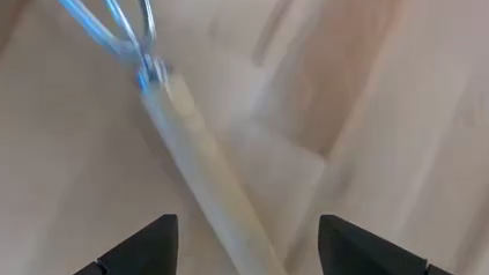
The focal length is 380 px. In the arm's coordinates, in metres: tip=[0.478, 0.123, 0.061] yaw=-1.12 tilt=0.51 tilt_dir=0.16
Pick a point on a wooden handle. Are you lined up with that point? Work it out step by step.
Wooden handle: pixel (208, 175)
Going straight down, the gripper lands at: (229, 236)
Offset right in the image: about -0.008 m
Offset up in the image: about 0.022 m
Image right, in the arm's axes = (cos(yaw), sin(yaw)) = (cos(-1.12), sin(-1.12)) = (0.436, -0.900)
Image up, in the arm's axes = (-sin(yaw), cos(yaw)) = (0.900, 0.436)
Move = offset right * image right + offset up * image up = -0.008 * (0.436, -0.900) + 0.022 * (0.900, 0.436) = (0.016, 0.017) m
New position = tip + move = (0.478, 0.123) + (0.016, 0.017) = (0.494, 0.140) m
Length of the move = sqrt(0.016^2 + 0.017^2) = 0.023 m
Lined up (within 0.02 m)? 0.023 >= 0.02, so no
